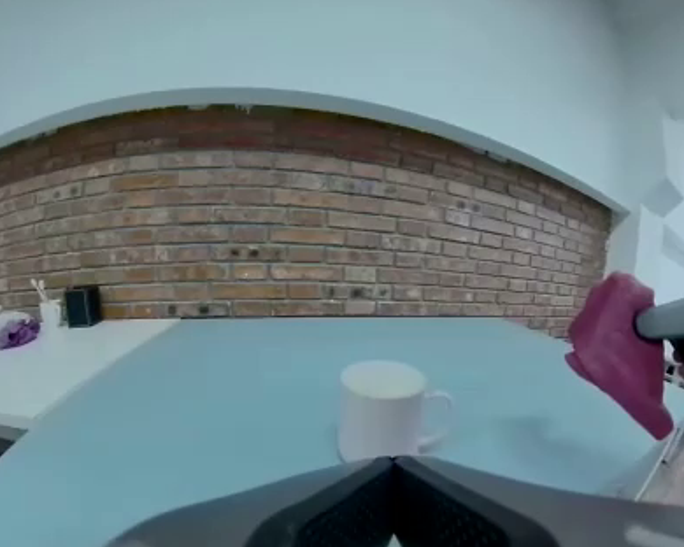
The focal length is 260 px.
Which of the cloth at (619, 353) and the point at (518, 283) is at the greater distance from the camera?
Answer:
point at (518, 283)
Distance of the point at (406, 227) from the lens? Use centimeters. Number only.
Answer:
85.6
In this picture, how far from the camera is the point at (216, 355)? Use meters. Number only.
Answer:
0.491
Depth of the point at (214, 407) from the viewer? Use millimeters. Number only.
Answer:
307
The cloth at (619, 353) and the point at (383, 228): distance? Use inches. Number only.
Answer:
29.3
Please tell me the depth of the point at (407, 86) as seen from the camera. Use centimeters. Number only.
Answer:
70.2
